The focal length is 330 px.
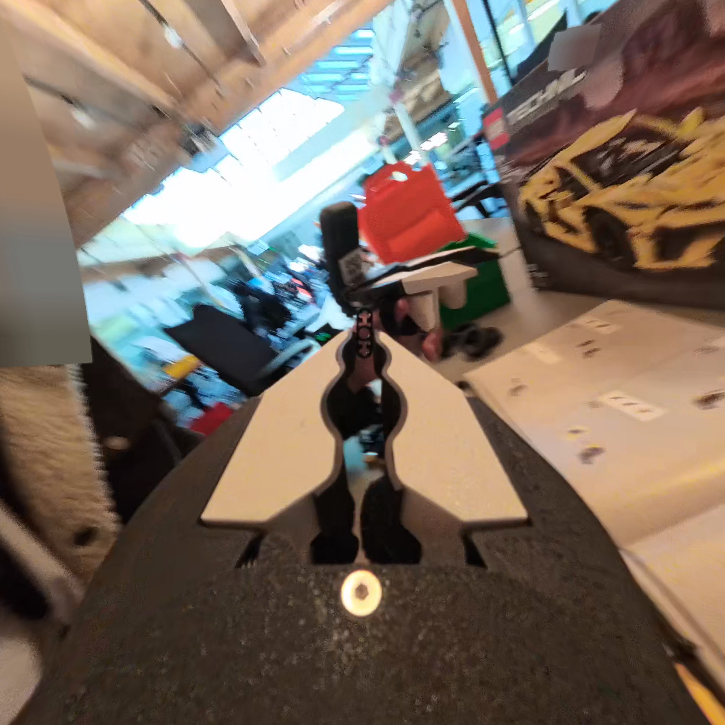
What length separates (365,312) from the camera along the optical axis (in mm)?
151

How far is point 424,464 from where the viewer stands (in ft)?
0.24

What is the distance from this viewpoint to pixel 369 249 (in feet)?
3.54

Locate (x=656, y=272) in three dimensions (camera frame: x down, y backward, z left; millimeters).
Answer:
(-89, -327, -297)

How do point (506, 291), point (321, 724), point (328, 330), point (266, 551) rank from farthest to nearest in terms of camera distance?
point (328, 330) > point (506, 291) > point (266, 551) > point (321, 724)

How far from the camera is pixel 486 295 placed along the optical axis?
540mm

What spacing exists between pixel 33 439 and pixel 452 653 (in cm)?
34.9

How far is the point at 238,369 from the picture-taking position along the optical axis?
1.24 metres

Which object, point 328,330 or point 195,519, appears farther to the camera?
point 328,330

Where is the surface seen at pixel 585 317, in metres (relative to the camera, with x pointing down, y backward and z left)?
(-0.052, -0.387, -0.266)

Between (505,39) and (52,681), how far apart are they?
6900 millimetres

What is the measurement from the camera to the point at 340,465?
0.07 metres

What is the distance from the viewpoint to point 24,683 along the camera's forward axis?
0.24 metres

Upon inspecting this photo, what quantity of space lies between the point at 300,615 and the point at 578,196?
1.508 feet

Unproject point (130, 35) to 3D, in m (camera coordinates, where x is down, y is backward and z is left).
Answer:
(-3.119, -3.225, 2.217)

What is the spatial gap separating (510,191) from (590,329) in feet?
0.76

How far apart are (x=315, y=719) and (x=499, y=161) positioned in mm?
558

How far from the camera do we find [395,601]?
4.8 cm

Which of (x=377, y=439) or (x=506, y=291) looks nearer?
(x=377, y=439)

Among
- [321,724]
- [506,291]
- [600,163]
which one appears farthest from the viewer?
[506,291]

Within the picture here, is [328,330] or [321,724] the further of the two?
[328,330]

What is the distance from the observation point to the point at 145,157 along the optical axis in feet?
14.54

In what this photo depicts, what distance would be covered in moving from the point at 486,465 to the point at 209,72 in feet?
19.05
